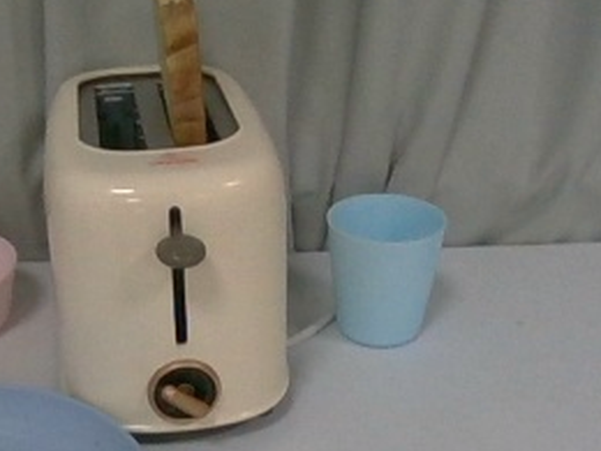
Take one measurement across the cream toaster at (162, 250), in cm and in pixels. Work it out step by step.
Physical size ≈ 12.5 cm
Endpoints: (52, 252), (286, 249)
Size in the image = sqrt((286 - 52)^2 + (252 - 249)^2) = 234 px
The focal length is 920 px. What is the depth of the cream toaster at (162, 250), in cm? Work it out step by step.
Distance from the camera = focal length * physical size / size in the image = 920 * 12.5 / 234 = 49.1 cm
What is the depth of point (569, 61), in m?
0.649
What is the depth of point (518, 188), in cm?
69.5
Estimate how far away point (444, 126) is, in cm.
65.7
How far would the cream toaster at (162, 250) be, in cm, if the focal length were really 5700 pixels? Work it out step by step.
Distance from the camera = focal length * physical size / size in the image = 5700 * 12.5 / 234 = 304.5 cm
